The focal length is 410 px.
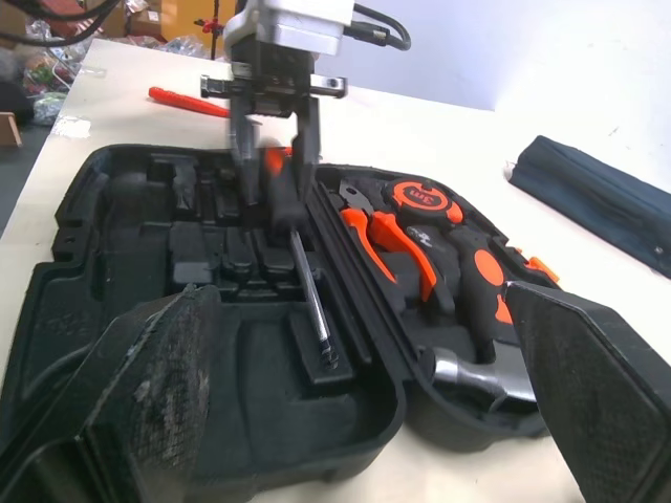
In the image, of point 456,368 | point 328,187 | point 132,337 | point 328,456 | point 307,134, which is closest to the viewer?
point 132,337

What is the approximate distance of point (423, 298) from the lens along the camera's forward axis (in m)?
0.248

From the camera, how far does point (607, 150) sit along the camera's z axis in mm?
702

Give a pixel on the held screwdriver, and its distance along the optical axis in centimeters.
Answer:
(308, 284), 21.4 centimeters

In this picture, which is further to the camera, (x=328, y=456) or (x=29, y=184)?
(x=29, y=184)

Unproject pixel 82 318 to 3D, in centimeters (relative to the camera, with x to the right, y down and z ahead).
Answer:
(-10.6, 2.8, 17.1)

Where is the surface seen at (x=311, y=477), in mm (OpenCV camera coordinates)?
(-8, 77, 140)

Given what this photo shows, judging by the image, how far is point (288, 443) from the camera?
155 millimetres

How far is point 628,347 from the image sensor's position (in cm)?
6.3

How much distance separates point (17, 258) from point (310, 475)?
18.7cm

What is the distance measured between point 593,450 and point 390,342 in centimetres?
13.0

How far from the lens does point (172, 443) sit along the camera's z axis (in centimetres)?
6.7

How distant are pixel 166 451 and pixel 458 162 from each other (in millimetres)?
544

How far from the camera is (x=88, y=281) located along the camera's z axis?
18.6cm

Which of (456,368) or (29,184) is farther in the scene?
(29,184)

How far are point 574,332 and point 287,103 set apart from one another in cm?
23.6

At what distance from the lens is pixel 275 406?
16.8cm

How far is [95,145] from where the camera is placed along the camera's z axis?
0.330 meters
